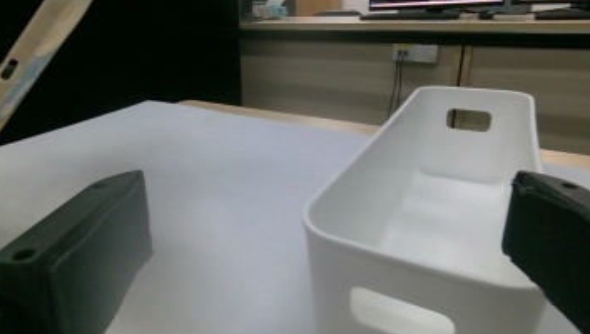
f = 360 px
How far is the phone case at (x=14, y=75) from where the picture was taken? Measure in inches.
Depth: 9.6 inches.
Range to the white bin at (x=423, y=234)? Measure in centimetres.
It's roughly 30.2 centimetres from the lens.
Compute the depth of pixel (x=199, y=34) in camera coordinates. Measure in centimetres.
Pixel (x=199, y=34) sits about 151.1 centimetres away.
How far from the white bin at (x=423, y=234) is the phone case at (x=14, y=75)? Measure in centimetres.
It's about 32.6 centimetres.
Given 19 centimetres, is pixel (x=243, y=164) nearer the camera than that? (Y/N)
N
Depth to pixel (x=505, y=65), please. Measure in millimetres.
It's 1337 millimetres away.
